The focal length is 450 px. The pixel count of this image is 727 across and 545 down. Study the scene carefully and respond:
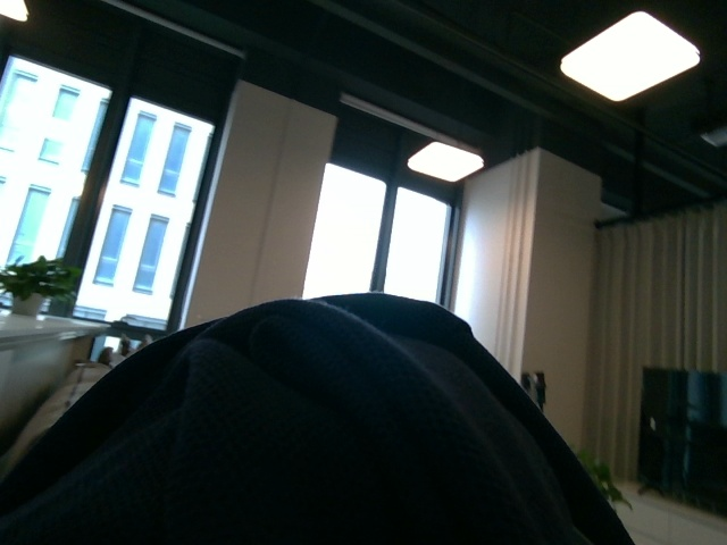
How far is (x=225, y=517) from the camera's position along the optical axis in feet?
0.209

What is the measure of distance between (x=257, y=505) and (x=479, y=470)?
0.107 feet

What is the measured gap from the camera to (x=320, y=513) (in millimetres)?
65

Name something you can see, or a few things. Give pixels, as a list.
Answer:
- clothes (319, 432)

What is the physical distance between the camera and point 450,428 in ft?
0.217

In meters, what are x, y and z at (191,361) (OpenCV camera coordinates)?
(-0.030, 0.014, 0.077)

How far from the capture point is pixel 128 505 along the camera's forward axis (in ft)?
0.221

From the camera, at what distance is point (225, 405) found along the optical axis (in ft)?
0.231

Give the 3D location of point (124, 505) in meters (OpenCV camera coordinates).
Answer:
(-0.036, 0.034, 0.067)

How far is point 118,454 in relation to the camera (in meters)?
0.072

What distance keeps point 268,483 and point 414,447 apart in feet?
0.072

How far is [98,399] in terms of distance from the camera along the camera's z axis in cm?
8.9

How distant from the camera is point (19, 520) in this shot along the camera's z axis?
0.224 feet
